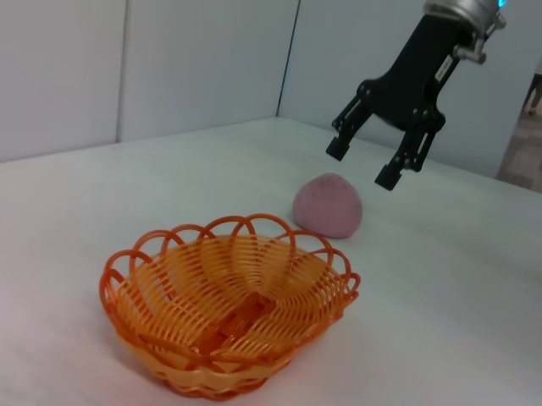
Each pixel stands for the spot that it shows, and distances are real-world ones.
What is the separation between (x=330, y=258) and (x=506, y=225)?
1.060 feet

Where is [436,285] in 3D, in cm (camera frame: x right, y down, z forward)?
(13.7, 6.4, 41.7)

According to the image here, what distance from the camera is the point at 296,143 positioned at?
76.0 cm

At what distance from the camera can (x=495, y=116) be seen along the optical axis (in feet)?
2.59

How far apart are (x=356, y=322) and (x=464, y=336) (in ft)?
0.25

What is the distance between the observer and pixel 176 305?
0.31 meters

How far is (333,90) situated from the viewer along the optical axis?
2.864ft

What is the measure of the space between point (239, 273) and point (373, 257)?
14.1 centimetres

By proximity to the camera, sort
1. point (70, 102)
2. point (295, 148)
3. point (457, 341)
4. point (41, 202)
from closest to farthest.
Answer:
point (457, 341) < point (41, 202) < point (70, 102) < point (295, 148)

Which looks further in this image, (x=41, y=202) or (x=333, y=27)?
(x=333, y=27)

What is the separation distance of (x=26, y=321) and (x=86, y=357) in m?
0.04

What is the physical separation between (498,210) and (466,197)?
0.04m

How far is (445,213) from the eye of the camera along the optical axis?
0.59 m

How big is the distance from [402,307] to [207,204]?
0.20m

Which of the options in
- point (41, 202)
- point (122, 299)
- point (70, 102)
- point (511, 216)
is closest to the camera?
point (122, 299)

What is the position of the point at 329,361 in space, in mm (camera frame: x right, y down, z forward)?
(37, 91, 300)

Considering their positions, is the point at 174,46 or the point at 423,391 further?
the point at 174,46

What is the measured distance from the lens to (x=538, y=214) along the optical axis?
25.68 inches

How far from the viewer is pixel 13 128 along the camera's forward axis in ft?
1.57

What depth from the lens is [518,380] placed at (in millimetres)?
319

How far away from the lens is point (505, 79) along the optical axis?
0.77 meters

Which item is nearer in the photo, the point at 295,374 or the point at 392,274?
the point at 295,374

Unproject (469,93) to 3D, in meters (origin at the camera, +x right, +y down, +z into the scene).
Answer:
(0.312, -0.172, 0.795)
